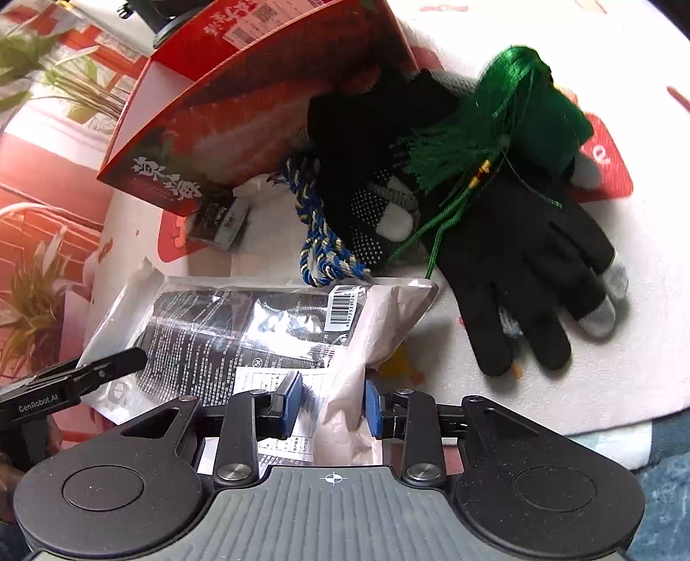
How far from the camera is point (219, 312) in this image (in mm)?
193

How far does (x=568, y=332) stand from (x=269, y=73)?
25.0cm

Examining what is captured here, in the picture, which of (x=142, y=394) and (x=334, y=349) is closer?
(x=334, y=349)

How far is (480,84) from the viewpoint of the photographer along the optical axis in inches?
5.69

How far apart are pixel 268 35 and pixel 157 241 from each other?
32.4cm

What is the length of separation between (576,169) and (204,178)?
317 millimetres

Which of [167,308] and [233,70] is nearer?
[233,70]

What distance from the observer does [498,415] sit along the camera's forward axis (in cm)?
7.7

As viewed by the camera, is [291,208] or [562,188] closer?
[562,188]

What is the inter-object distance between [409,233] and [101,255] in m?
0.576

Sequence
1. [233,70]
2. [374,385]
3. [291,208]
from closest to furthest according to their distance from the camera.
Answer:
[374,385] → [233,70] → [291,208]

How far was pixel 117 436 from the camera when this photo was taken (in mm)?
61

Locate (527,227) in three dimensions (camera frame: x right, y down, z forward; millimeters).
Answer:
(111, -42, 154)

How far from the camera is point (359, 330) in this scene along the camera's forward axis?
141 millimetres

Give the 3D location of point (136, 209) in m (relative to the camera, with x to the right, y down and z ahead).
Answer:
(-0.322, -0.153, 0.453)

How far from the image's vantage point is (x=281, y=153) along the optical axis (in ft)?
0.863

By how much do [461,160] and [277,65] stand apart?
5.24 inches

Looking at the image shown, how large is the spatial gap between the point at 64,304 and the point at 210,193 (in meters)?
0.398

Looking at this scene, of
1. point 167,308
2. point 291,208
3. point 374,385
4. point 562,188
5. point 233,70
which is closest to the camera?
point 374,385

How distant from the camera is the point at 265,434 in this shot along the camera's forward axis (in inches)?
3.73

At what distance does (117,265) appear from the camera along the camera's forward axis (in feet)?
1.468

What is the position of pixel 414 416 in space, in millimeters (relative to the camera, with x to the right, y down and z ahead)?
(23, 30, 81)

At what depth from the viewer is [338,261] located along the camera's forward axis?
16.8cm
